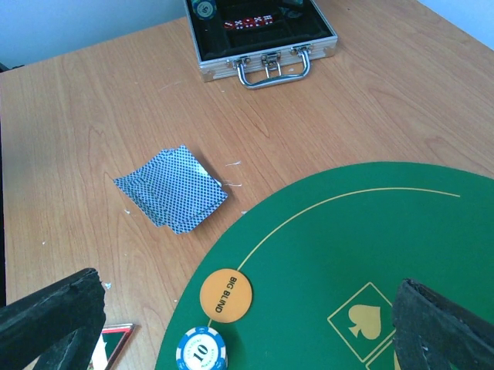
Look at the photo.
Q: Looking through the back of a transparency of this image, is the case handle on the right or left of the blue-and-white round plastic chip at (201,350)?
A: left
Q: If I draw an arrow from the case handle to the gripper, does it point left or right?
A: left
